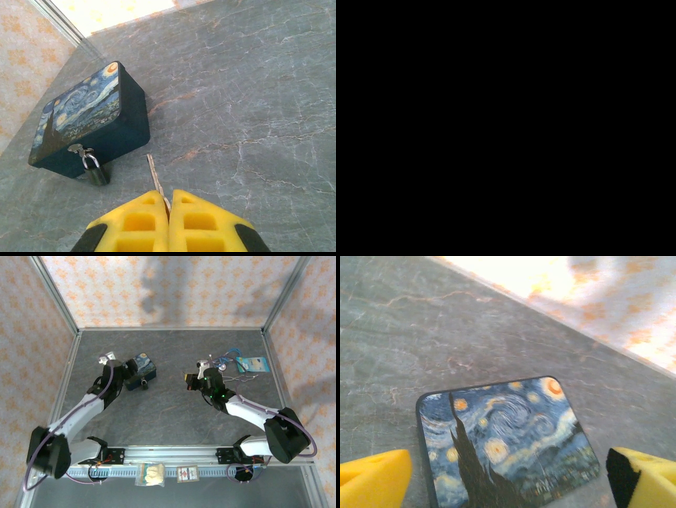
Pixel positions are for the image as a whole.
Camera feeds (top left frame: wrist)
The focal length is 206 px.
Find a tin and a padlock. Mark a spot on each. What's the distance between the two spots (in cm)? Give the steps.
Tin: at (89, 123), depth ≈ 27.3 cm
Padlock: at (96, 172), depth ≈ 29.5 cm
Difference across the image ≈ 7.0 cm
Depth difference = 29.5 - 27.3 = 2.2 cm
Straight-line distance = sqrt(difference across the image^2 + depth difference^2) = sqrt(7.0^2 + 2.2^2) = 7.3 cm
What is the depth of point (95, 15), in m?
0.642
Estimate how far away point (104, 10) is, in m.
0.613
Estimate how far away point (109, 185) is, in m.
0.301
